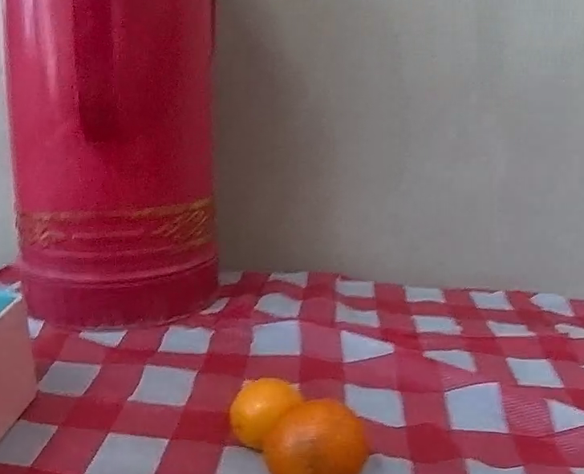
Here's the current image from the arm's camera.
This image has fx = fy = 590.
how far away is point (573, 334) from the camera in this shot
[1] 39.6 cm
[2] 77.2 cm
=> 1
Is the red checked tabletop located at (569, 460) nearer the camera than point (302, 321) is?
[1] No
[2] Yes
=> 2
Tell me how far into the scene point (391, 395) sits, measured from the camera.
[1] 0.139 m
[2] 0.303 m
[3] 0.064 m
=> 2
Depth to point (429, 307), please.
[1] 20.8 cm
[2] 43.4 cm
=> 2
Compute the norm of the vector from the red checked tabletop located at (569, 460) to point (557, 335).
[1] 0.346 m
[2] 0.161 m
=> 2
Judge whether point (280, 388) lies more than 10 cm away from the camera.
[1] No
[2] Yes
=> 2
